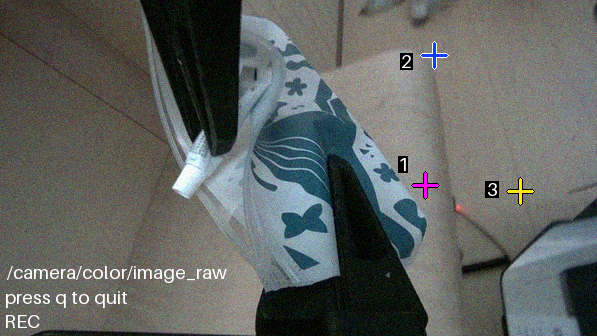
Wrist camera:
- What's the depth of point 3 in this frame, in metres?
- 0.906 m
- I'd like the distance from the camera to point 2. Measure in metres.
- 1.299 m
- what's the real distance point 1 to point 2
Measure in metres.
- 1.247 m
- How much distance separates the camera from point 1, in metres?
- 0.249 m
